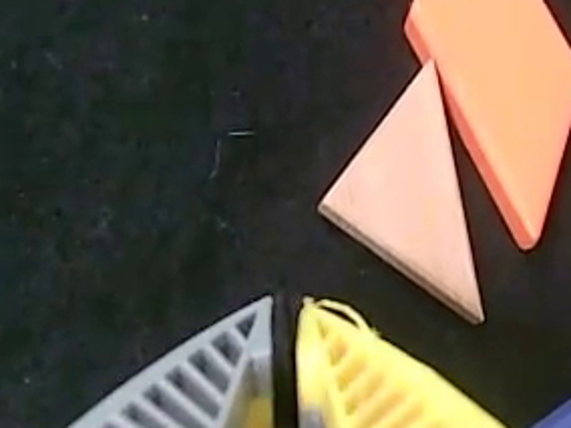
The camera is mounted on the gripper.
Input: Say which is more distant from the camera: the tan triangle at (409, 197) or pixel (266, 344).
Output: The tan triangle at (409, 197).
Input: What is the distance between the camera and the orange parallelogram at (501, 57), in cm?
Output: 16.6cm.
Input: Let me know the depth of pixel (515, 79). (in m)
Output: 0.166m.
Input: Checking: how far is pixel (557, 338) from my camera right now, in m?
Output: 0.162m.
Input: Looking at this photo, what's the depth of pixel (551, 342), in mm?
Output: 162mm.
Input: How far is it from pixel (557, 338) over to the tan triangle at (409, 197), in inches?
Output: 1.5in.
